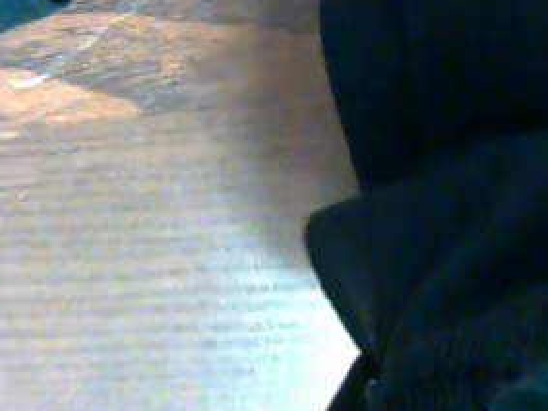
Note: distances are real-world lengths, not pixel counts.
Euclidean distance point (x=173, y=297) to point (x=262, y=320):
2.0 cm
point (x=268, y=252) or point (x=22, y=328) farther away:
point (x=22, y=328)
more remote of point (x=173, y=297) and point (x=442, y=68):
point (x=173, y=297)
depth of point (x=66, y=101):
14.2 cm
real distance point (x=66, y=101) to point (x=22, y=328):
5.5 cm
